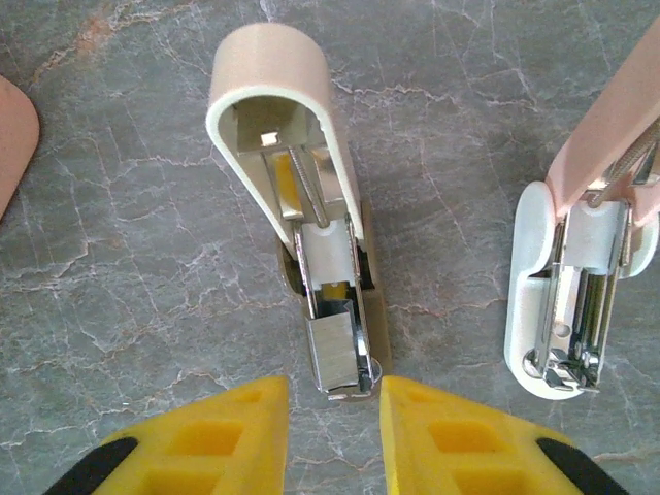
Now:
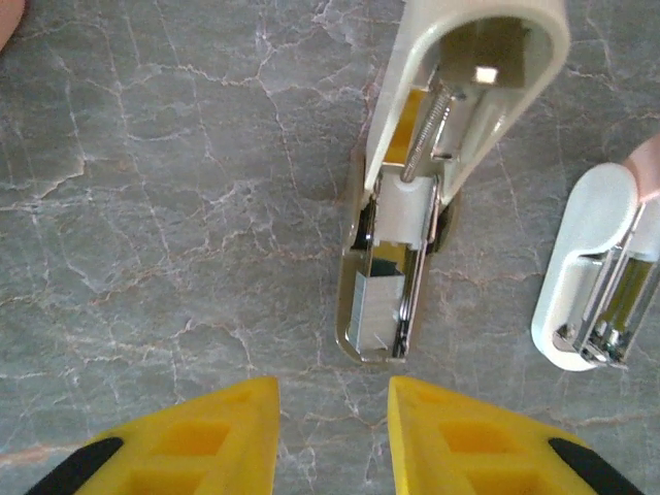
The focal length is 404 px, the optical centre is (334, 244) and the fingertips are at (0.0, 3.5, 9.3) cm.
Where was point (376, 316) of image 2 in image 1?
[330, 354]
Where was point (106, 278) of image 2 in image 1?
[111, 339]
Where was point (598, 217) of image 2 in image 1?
[531, 235]
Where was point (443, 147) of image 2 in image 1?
[333, 192]
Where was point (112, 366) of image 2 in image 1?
[122, 417]
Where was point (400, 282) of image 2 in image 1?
[346, 319]
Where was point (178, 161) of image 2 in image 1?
[157, 234]
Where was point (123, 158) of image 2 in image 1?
[115, 237]
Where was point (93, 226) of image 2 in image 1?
[97, 296]
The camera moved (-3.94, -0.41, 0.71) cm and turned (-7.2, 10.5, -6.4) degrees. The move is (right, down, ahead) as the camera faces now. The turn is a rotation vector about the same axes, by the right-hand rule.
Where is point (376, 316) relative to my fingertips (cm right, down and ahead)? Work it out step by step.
Same point in image 1: (330, 354)
Lens distortion: small
With the camera's turn undone = (330, 354) rotated by (7.2, -10.5, 6.4) degrees = (247, 297)
Parallax in x = 247 - 376 = -129 px
Pixels from centre = 247 - 334 = -87 px
Depth = (focal length · move right - pixels from centre · move ahead) / parallax = (404 · (-3.94) - (-87) · 0.71) / (-129) = (-1591.76 - (-61.77)) / (-129) = -1529.99 / (-129) = 11.9 cm
Right of the camera = (x - centre x) · depth / focal length = (376 - 334) · 11.9 / 404 = 1.2 cm
Down from the camera = (y - centre y) · depth / focal length = (316 - 244) · 11.9 / 404 = 2.1 cm
From the fingertips = (right, down, depth) - fingertips = (1.2, 2.1, 11.9) - (0.0, 3.5, 9.3) = (1.2, -1.4, 2.6) cm
Would the fingertips close on that exact spot? no
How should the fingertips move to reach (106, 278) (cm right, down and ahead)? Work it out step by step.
Same point in image 1: (111, 339)
Lens distortion: small
With the camera's turn undone = (111, 339) rotated by (7.2, -10.5, 6.4) degrees = (0, 263)
Parallax in x = 0 - 106 = -106 px
Pixels from centre = 0 - 334 = -334 px
Depth = (focal length · move right - pixels from centre · move ahead) / parallax = (404 · (-3.94) - (-334) · 0.71) / (-106) = (-1591.76 - (-237.14)) / (-106) = -1354.62 / (-106) = 12.8 cm
Right of the camera = (x - centre x) · depth / focal length = (106 - 334) · 12.8 / 404 = -7.2 cm
Down from the camera = (y - centre y) · depth / focal length = (278 - 244) · 12.8 / 404 = 1.1 cm
From the fingertips = (right, down, depth) - fingertips = (-7.2, 1.1, 12.8) - (0.0, 3.5, 9.3) = (-7.2, -2.4, 3.5) cm
Would the fingertips close on that exact spot? no
